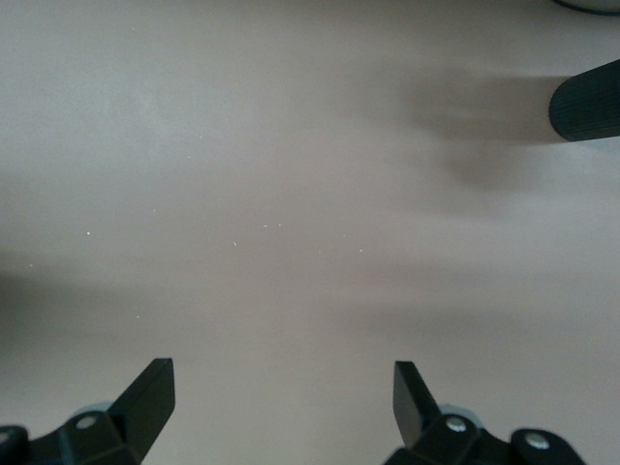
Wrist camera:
**How far is the spot at column 105, row 213 from me, looking through this camera? Give it in inches.**
The spot at column 105, row 213 lies at roughly 21.9 in from the camera.

**Could you estimate how far the spot at column 594, row 146 is from the camera? Give it in inches.**
In this image, the depth of the spot at column 594, row 146 is roughly 22.1 in.

**What's the z-distance of the spot at column 515, row 97 from the camera? Give it in inches.**
The depth of the spot at column 515, row 97 is 21.5 in.

**checking depth order, the spot at column 596, row 415 or the spot at column 110, row 42 nearer the camera?**
Looking at the spot at column 596, row 415 and the spot at column 110, row 42, what sits nearer the lens is the spot at column 110, row 42.

**How far apart are the spot at column 596, row 415 and the spot at column 105, row 213 in real space, point to point? Give it in inches.**
The straight-line distance between the spot at column 596, row 415 and the spot at column 105, row 213 is 34.2 in.

